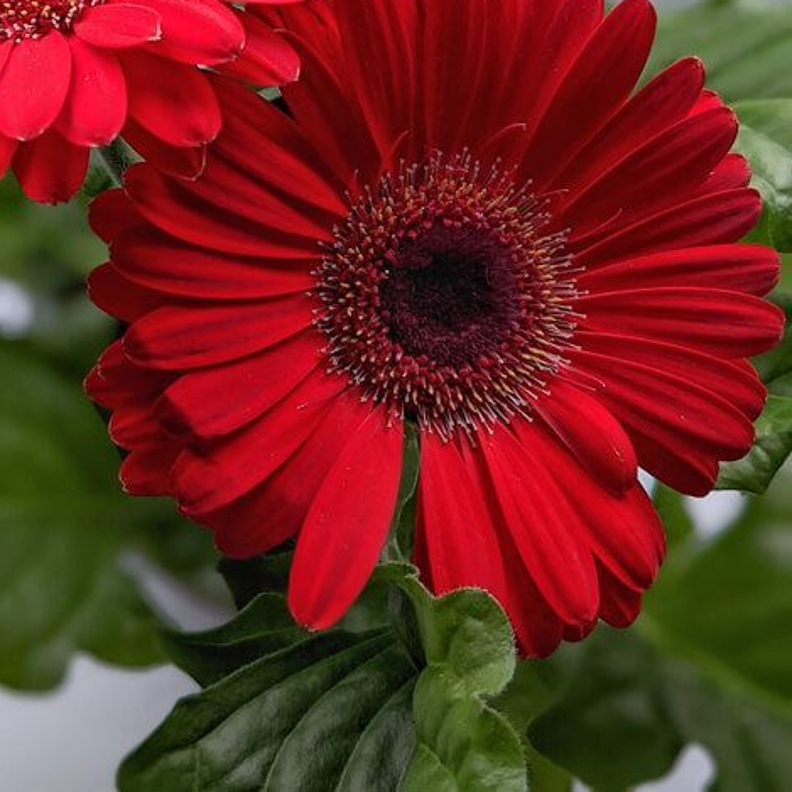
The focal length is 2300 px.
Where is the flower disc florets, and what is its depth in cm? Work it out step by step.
Location: (448, 294)
Edges: (431, 159), (468, 433)
Size in the image = sqrt((468 - 431)^2 + (433 - 159)^2) = 276 px
Physical size: about 3.3 cm
Distance from the camera = focal length * physical size / size in the image = 2300 * 3.3 / 276 = 27.5 cm
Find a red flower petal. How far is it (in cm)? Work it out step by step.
Location: (347, 522)
Edges: (308, 625), (385, 416)
Size in the image = sqrt((385 - 308)^2 + (625 - 416)^2) = 223 px
Physical size: about 2.4 cm
Distance from the camera = focal length * physical size / size in the image = 2300 * 2.4 / 223 = 24.8 cm
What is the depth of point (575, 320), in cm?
27.0
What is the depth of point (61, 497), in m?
0.36
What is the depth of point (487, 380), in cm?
27.3
